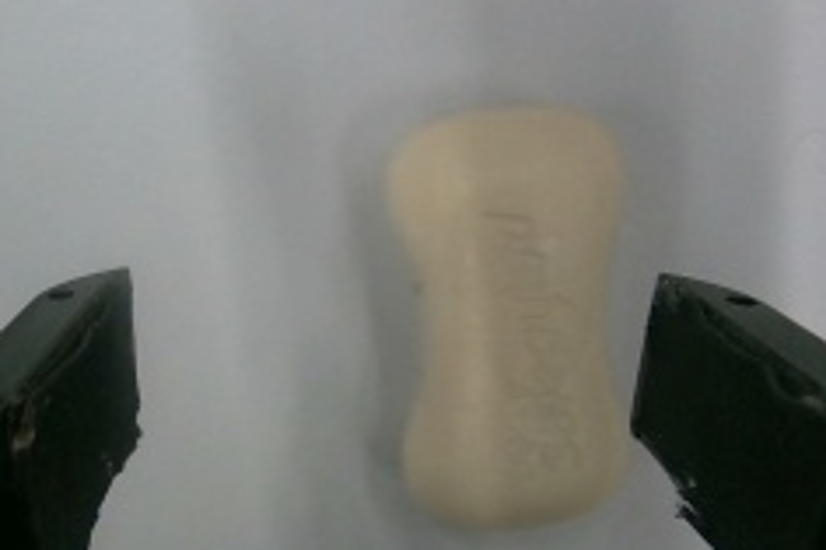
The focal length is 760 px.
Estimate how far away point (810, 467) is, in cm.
7.1
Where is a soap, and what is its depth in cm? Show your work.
Pixel: (516, 320)
Edges: (505, 110), (505, 527)
Apparent span = 527 - 110 = 417 px
Actual span ≈ 8.9 cm
Distance = focal length · actual span / apparent span = 760 · 8.9 / 417 = 16.2 cm
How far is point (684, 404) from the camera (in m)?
0.09
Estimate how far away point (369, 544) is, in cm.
19.6
